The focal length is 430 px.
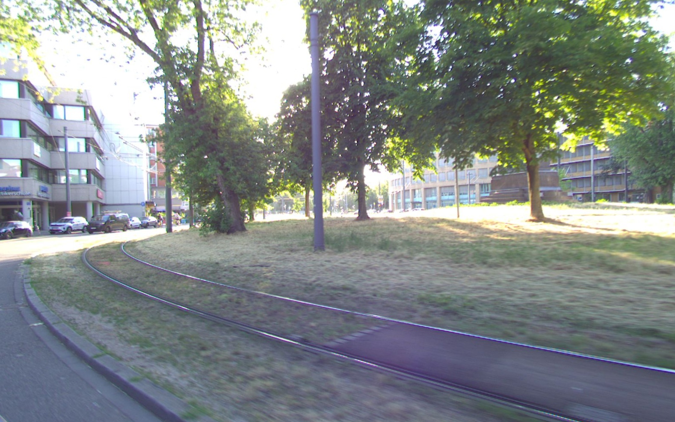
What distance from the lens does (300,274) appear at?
916 centimetres

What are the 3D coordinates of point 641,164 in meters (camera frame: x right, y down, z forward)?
(36.71, -5.44, 51.77)

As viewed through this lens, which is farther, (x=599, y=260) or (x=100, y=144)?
(x=100, y=144)

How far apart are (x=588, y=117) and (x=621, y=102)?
2288mm

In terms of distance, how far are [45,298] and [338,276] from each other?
18.0ft

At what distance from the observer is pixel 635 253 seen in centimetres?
804

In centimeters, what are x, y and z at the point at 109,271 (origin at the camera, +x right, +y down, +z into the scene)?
(-660, 169, 1231)

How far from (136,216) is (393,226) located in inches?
2368

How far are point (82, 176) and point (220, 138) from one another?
42552mm

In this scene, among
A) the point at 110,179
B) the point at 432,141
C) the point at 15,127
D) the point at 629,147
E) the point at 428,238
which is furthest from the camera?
the point at 110,179

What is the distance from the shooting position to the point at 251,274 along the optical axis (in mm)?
9824

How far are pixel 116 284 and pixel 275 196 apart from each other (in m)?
37.9

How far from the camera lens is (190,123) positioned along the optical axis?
18957 millimetres

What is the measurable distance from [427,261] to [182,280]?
18.1 feet

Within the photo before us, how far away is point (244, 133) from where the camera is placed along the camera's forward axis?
62.1 feet

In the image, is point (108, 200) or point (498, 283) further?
point (108, 200)

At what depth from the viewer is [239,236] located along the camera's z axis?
762 inches

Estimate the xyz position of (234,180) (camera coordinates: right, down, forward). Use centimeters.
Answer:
(-421, -120, 1739)

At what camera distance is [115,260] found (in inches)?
578

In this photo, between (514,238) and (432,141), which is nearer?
(514,238)

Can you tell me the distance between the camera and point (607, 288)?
20.0ft

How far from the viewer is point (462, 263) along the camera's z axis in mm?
8758

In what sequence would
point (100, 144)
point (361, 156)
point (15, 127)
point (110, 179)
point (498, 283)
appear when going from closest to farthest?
point (498, 283) < point (361, 156) < point (15, 127) < point (100, 144) < point (110, 179)
